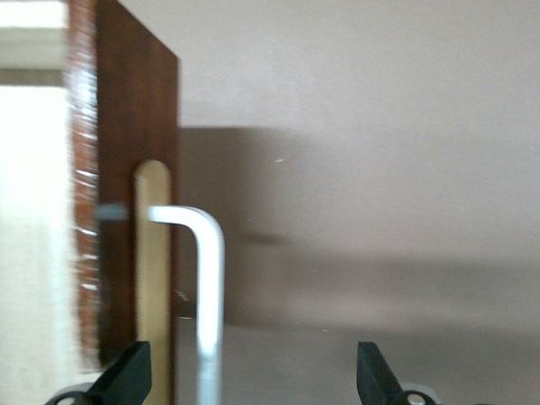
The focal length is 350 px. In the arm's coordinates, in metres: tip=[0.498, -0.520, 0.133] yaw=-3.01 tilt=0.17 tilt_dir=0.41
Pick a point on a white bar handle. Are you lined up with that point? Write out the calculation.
White bar handle: pixel (209, 272)
Spot straight below the gripper: (293, 270)
Error right in the picture ≈ -0.020 m
Error up in the picture ≈ 0.040 m
Picture right, in the arm's axes = (cos(yaw), sin(yaw)) = (cos(-3.01), sin(-3.01)) = (-0.991, -0.131)
Picture up, in the arm's axes = (-sin(yaw), cos(yaw)) = (0.131, -0.991)
Move = error right * picture right + error up * picture up = -0.020 * (-0.991, -0.131) + 0.040 * (0.131, -0.991) = (0.025, -0.037) m
Goal = tip + move = (0.498, -0.520) + (0.025, -0.037) = (0.523, -0.557) m
Length of the move = sqrt(0.025^2 + (-0.037)^2) = 0.045 m
Lined up (within 0.02 m)? 0.045 >= 0.02, so no
